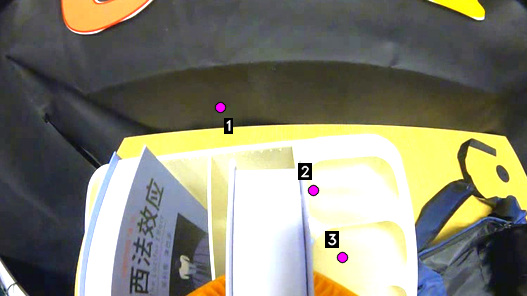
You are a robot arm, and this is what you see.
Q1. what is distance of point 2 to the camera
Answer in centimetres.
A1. 19.2

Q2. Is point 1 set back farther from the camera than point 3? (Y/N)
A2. Y

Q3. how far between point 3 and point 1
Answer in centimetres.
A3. 38.1

